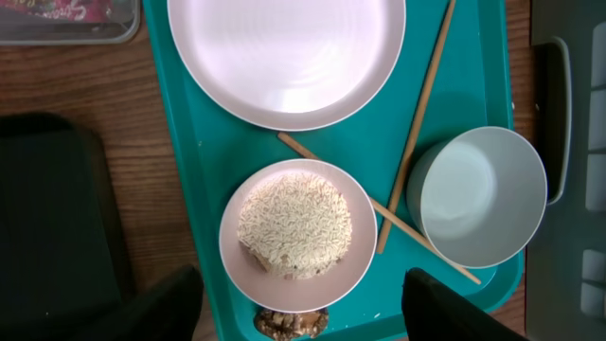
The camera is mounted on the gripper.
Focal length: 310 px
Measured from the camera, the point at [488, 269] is 31.5cm away.
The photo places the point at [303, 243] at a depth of 26.1cm.
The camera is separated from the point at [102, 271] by 25.4cm.
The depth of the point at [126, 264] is 24.7cm.
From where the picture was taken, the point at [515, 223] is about 27.6cm away.
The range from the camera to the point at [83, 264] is 25.1cm.
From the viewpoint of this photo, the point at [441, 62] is 28.3cm away.
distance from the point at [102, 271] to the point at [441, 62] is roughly 34.9cm
